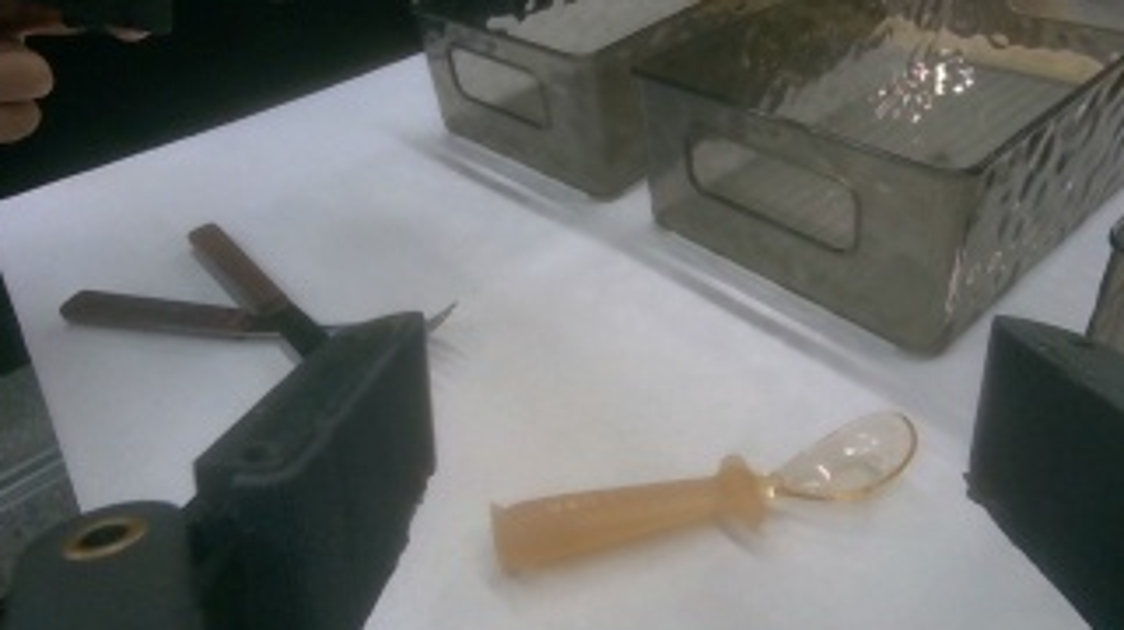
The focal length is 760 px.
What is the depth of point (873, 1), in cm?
41.2
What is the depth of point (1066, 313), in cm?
28.3
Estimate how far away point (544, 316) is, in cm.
31.8
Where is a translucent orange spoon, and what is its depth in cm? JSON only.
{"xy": [558, 526], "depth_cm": 22.8}
